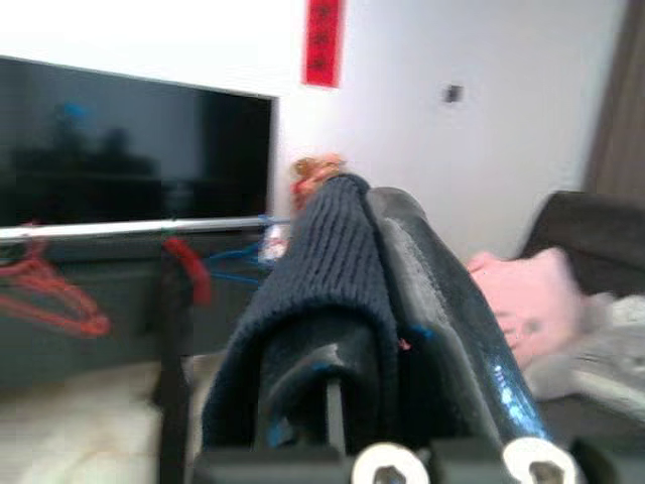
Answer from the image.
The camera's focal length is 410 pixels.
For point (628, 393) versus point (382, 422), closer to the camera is point (382, 422).
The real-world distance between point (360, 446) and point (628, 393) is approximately 41.9 in.
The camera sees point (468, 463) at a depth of 2.4 in.
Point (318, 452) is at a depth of 2.4 in.
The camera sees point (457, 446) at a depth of 2.6 in.
